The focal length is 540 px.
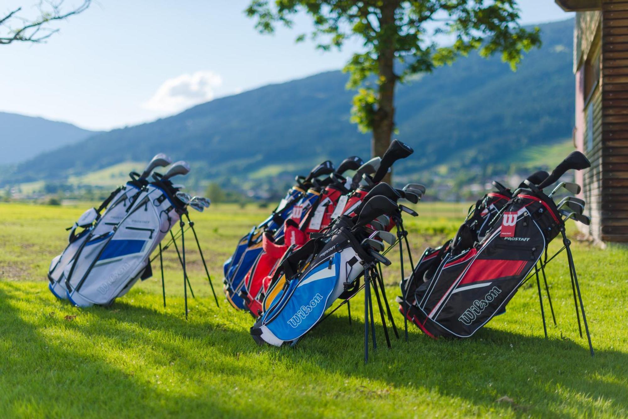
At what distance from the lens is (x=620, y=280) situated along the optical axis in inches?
285

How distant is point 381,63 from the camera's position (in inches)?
527

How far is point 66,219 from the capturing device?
17969 mm

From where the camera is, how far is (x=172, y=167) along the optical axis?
6.29 m

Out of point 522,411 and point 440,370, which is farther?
point 440,370

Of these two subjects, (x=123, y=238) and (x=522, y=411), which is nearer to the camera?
(x=522, y=411)

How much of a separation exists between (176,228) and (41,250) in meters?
8.67

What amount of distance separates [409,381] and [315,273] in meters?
1.16

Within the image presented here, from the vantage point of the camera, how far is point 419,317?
16.3 ft

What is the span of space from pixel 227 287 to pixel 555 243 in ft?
23.4

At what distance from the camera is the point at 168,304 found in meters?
6.75

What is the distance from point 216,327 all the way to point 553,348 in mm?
3113

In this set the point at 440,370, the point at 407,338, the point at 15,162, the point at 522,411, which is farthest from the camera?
the point at 15,162

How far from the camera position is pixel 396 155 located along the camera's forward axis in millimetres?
4859

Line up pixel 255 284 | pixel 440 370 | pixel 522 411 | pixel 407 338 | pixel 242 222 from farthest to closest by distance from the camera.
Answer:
pixel 242 222 > pixel 255 284 > pixel 407 338 > pixel 440 370 > pixel 522 411

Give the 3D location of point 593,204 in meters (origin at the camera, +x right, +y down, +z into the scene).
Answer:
(5.43, -0.10, 10.56)

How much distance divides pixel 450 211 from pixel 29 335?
73793 millimetres

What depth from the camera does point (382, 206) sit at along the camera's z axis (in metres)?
4.27

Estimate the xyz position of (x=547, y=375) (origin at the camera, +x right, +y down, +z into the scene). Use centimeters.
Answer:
(171, 121, 398)

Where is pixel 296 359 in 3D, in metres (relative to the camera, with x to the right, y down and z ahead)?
(-0.13, 1.13, 4.12)

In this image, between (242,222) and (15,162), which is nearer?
(242,222)

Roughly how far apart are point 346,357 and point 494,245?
1.59m

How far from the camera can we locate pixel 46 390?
11.2 feet
